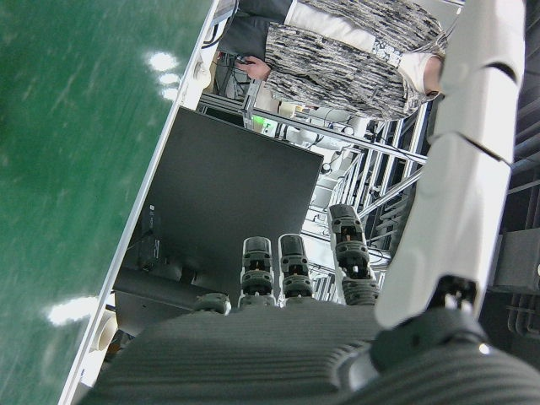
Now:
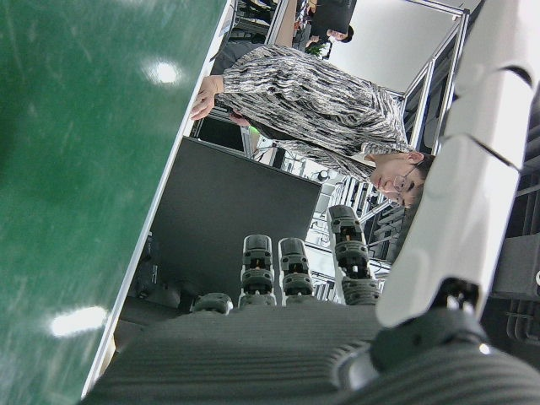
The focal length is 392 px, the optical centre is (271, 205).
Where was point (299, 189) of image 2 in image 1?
[301, 161]
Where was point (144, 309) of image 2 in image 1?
[145, 281]
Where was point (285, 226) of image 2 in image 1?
[286, 198]
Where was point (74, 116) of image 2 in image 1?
[75, 23]
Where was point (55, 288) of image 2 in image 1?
[55, 209]
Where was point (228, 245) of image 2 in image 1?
[229, 219]
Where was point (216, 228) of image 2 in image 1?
[217, 201]
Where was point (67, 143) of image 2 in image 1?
[68, 51]
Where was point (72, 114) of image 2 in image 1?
[73, 21]
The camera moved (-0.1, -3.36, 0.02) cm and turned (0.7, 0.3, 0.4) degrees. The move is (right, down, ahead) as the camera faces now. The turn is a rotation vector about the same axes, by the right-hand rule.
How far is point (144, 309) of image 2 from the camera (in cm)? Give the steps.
In image 1: (145, 281)
Lens distortion: small
With the camera's turn undone = (145, 281) rotated by (-0.7, -0.3, -0.4) degrees = (143, 287)
Disparity in y = 287 - 309 = -22 px
Pixels from centre = 287 - 205 = 82 px
Depth = (focal length * move down - pixels from centre * move ahead) / disparity = (392 * (-3.36) - 82 * 0.02) / (-22) = (-1317.12 - 1.64) / (-22) = -1318.76 / (-22) = 59.9 cm
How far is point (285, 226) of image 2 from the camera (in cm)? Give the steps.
In image 1: (286, 198)
Lens distortion: small
With the camera's turn undone = (286, 198) rotated by (-0.7, -0.3, -0.4) degrees = (284, 203)
Disparity in y = 203 - 226 = -23 px
Pixels from centre = 203 - 205 = -2 px
Depth = (focal length * move down - pixels from centre * move ahead) / disparity = (392 * (-3.36) - (-2) * 0.02) / (-23) = (-1317.12 - (-0.04)) / (-23) = -1317.08 / (-23) = 57.3 cm
